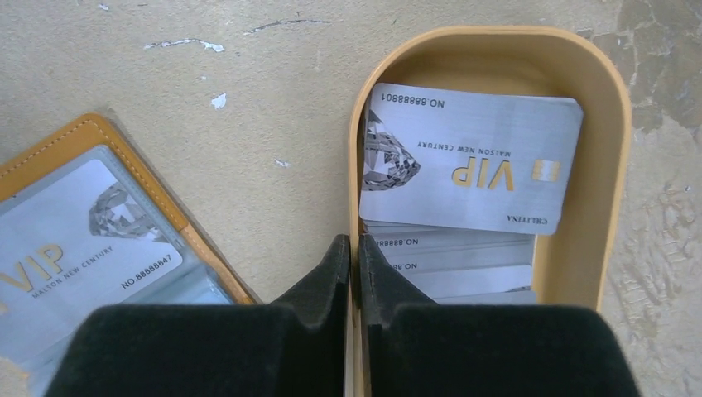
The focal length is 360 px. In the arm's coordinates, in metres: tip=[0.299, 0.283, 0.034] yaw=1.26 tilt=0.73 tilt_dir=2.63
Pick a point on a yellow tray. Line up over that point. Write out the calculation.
Yellow tray: at (520, 59)
Going straight down, the gripper lands at: (345, 227)
Error right in the image ~ 0.068 m
Error up in the image ~ 0.073 m
Image right, in the arm's axes = (cos(yaw), sin(yaw)) = (cos(1.26), sin(1.26)) = (0.306, 0.952)
Image up, in the arm's axes = (-sin(yaw), cos(yaw)) = (-0.952, 0.306)
Move = error right * image right + error up * image up = 0.068 * (0.306, 0.952) + 0.073 * (-0.952, 0.306) = (-0.049, 0.087) m
Target = tip + move = (0.299, 0.283) + (-0.049, 0.087) = (0.250, 0.370) m
Length of the move = sqrt((-0.049)**2 + 0.087**2) = 0.100 m
Lined up before the move (within 0.02 m)? 0.100 >= 0.02, so no
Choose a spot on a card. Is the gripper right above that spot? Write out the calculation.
Card: at (468, 153)
Going straight down, the gripper lands at: (345, 227)
Error right in the image ~ 0.045 m
Error up in the image ~ 0.037 m
Image right, in the arm's axes = (cos(yaw), sin(yaw)) = (cos(1.26), sin(1.26)) = (0.306, 0.952)
Image up, in the arm's axes = (-sin(yaw), cos(yaw)) = (-0.952, 0.306)
Move = error right * image right + error up * image up = 0.045 * (0.306, 0.952) + 0.037 * (-0.952, 0.306) = (-0.021, 0.054) m
Target = tip + move = (0.299, 0.283) + (-0.021, 0.054) = (0.278, 0.337) m
Length of the move = sqrt((-0.021)**2 + 0.054**2) = 0.058 m
Lined up (within 0.02 m)? 0.058 >= 0.02, so no
